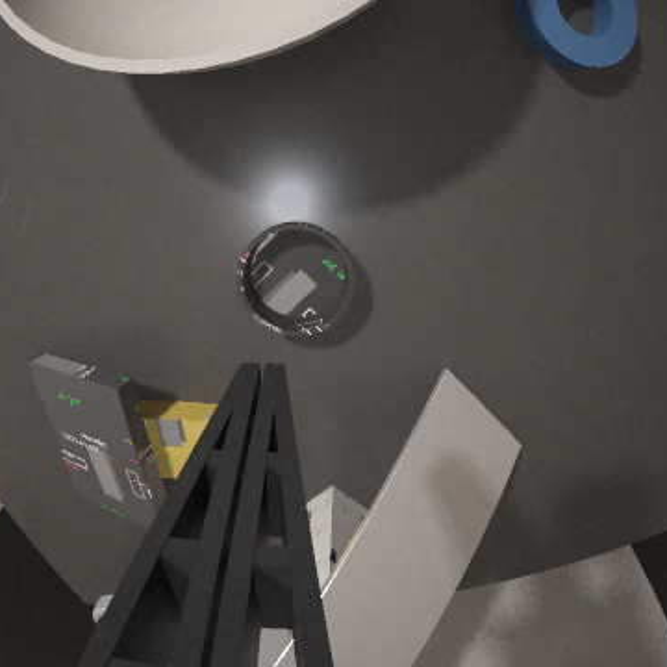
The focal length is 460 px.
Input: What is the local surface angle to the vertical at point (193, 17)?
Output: 46 degrees.
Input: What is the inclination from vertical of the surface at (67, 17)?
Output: 21 degrees.
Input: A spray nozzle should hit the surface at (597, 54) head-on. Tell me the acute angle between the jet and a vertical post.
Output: 0 degrees.
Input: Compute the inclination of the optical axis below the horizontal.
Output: 64 degrees.
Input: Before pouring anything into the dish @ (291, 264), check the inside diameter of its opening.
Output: 2 inches.
